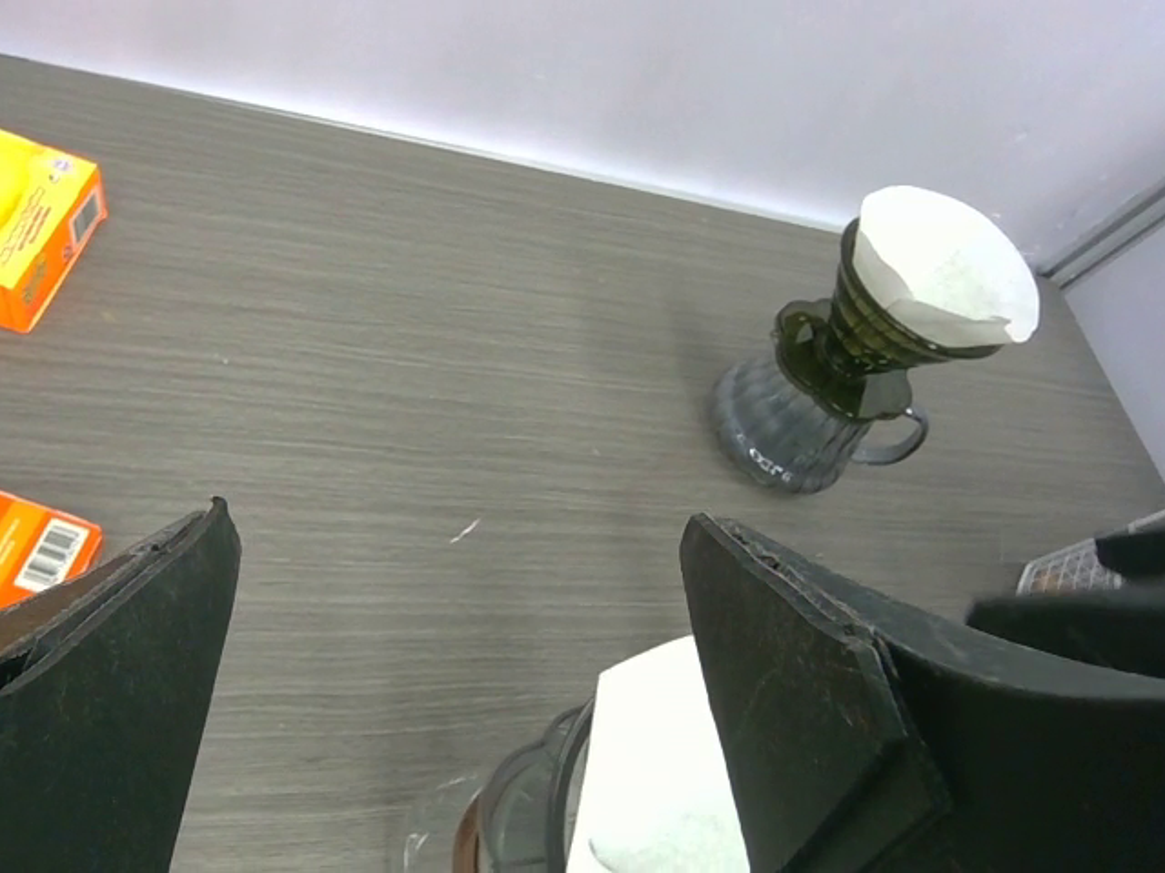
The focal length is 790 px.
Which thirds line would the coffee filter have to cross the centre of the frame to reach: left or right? left
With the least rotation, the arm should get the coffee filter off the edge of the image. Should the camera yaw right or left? left
